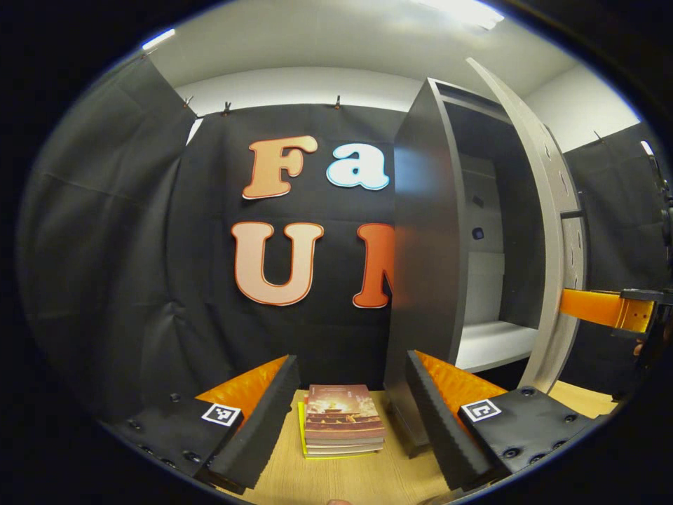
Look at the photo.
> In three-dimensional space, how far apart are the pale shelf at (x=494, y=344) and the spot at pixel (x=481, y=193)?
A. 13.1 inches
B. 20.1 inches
B. 20.1 inches
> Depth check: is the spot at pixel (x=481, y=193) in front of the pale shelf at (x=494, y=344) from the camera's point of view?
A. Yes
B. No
B. No
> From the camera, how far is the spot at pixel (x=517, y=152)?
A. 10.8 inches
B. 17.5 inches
B. 17.5 inches
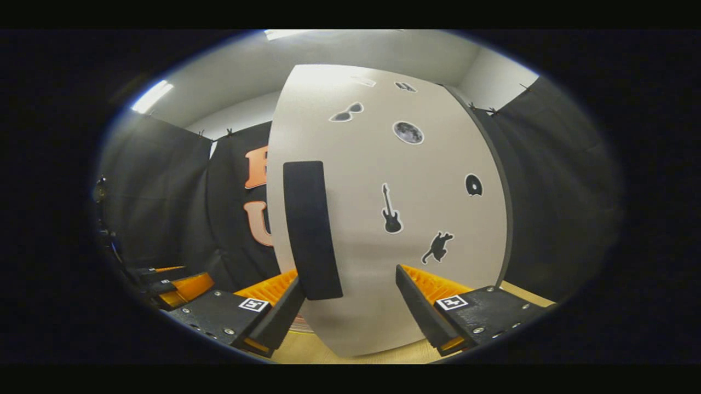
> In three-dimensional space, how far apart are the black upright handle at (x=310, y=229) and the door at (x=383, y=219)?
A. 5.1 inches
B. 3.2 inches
B. 3.2 inches
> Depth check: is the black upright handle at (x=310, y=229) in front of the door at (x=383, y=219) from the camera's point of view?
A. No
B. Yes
B. Yes
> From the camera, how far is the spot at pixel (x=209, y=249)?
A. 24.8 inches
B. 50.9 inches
A. 24.8 inches
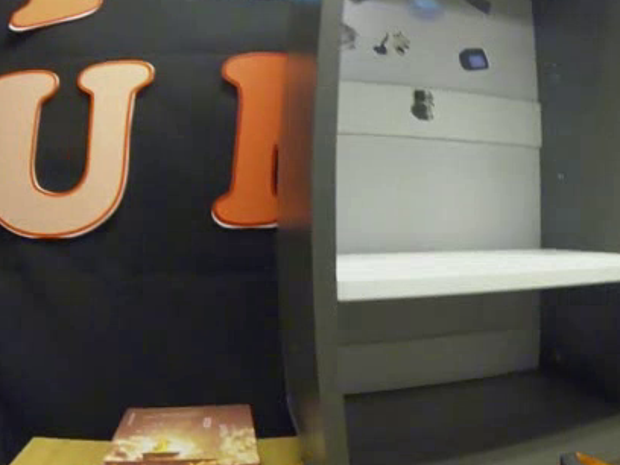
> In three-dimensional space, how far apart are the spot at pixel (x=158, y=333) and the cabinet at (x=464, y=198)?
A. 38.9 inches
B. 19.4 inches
B. 19.4 inches
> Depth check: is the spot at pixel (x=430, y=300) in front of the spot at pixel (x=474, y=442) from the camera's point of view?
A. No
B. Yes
A. No
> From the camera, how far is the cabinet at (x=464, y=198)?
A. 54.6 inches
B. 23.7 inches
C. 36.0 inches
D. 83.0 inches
B. 23.7 inches
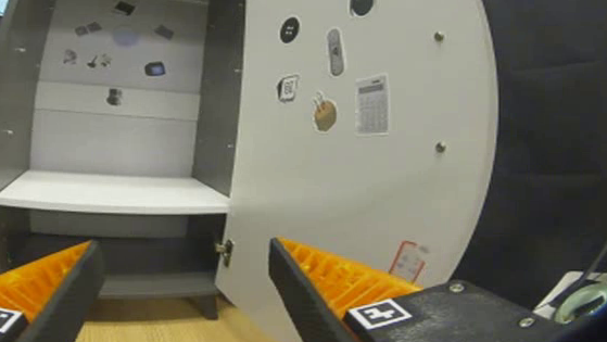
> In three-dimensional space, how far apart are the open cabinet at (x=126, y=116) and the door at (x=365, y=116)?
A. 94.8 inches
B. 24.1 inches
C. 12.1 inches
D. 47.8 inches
B. 24.1 inches
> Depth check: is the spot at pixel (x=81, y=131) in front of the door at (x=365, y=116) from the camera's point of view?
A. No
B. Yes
A. No
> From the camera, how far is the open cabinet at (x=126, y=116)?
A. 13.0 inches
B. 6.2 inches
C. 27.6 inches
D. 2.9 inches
C. 27.6 inches
